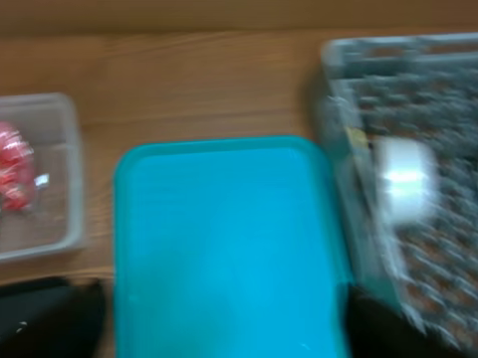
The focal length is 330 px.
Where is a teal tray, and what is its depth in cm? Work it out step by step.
Pixel: (235, 276)
Edge pixels: (115, 247), (344, 247)
Size in the image = 344 - 115 = 229 px
Actual size ≈ 31.0 cm
Distance from the camera = focal length × actual size / size in the image = 330 × 31.0 / 229 = 44.7 cm
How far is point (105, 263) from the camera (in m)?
0.422
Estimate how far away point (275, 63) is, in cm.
55.8
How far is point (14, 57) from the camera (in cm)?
50.5
